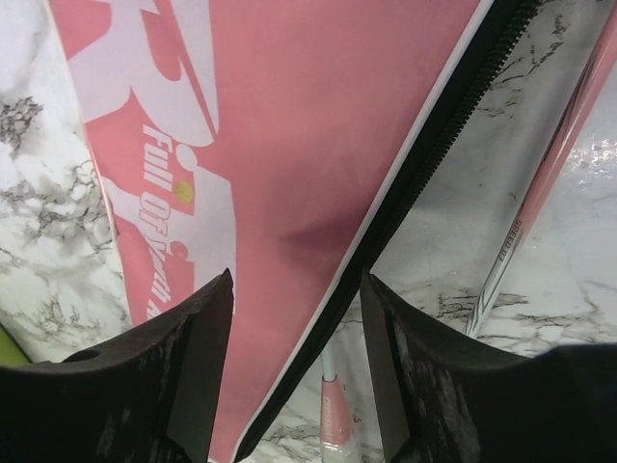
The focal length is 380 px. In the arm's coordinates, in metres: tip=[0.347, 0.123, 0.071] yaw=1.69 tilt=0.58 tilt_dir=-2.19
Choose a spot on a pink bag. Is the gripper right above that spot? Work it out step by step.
Pink bag: pixel (268, 137)
Going straight down, the gripper lands at: (313, 263)
Offset right in the image ~ -0.017 m
Offset up in the image ~ 0.053 m
Image right, in the arm's axes = (cos(yaw), sin(yaw)) = (cos(1.69), sin(1.69)) = (-0.119, 0.993)
Image up, in the arm's axes = (-sin(yaw), cos(yaw)) = (-0.993, -0.119)
Move = offset right * image right + offset up * image up = -0.017 * (-0.119, 0.993) + 0.053 * (-0.993, -0.119) = (-0.051, -0.023) m
Target = tip + move = (0.347, 0.123) + (-0.051, -0.023) = (0.296, 0.100) m
Length of the move = sqrt((-0.051)**2 + (-0.023)**2) = 0.056 m
Lined up (within 0.02 m)? 0.056 >= 0.02, so no
